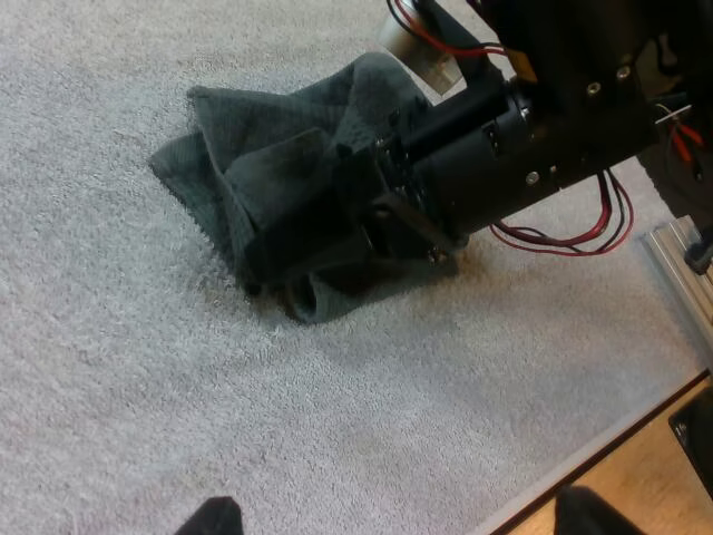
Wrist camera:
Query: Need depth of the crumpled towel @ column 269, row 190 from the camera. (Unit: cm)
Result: About 34.7 cm.
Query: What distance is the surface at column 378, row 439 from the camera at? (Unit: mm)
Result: About 339 mm.
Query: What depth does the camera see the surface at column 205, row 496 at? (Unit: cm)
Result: About 28.7 cm.
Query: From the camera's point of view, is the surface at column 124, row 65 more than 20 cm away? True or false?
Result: True.
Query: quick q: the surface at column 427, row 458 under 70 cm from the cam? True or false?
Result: True.
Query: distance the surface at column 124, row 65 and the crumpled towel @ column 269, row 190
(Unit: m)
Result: About 0.097 m.
